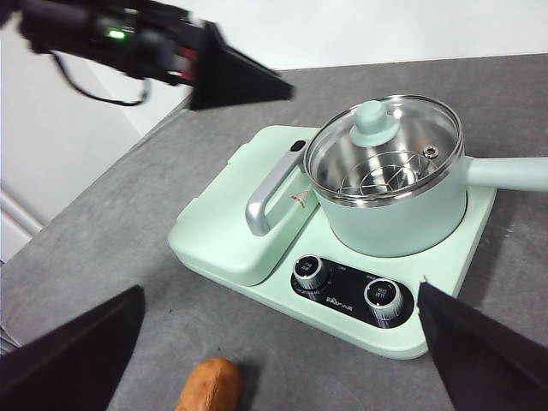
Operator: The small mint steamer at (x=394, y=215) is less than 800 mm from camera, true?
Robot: yes
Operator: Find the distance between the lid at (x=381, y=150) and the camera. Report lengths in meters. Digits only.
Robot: 0.385
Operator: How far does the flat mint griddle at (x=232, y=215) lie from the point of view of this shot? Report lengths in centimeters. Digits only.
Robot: 49.4
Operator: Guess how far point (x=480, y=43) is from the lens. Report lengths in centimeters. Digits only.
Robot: 67.7
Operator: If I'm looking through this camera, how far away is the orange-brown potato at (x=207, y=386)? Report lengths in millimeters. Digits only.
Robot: 387
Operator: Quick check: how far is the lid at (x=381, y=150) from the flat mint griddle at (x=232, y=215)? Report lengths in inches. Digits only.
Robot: 8.1
